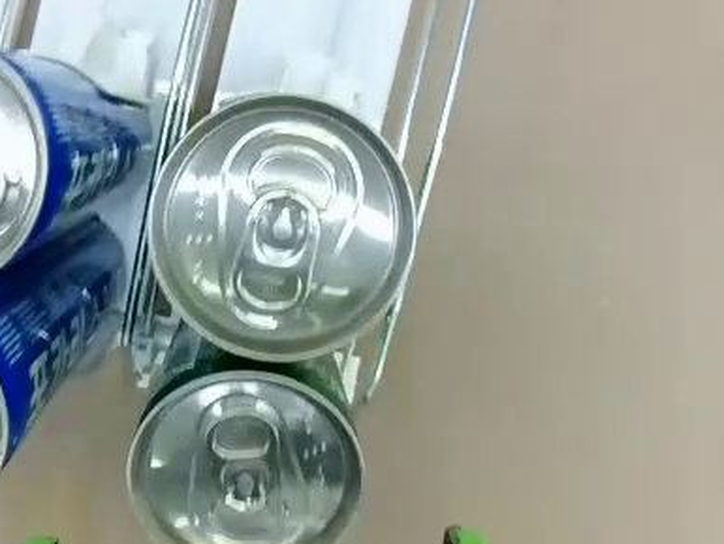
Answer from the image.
Q: Check if the surface at (523, 356) is closer to camera than the surface at (390, 228). (yes/no)
A: no
Q: Depth-wise, how much farther is the surface at (416, 528) than the surface at (288, 275)?
A: approximately 7.0 inches
Q: Give me the range from the camera to the surface at (243, 151).
A: approximately 5.0 inches
Q: From the camera, how far is the surface at (215, 364)?
A: approximately 5.6 inches
Q: I want to know how far the surface at (222, 528) is from the camera.
A: approximately 5.6 inches
Q: Let me check the distance from the surface at (243, 151) to the surface at (390, 228).
A: approximately 1.3 inches
Q: Length of the straight line joining the surface at (523, 356) and the surface at (222, 528)?
A: approximately 7.4 inches
Q: How far is it from the surface at (215, 364) over to the surface at (288, 275)?
A: approximately 1.1 inches
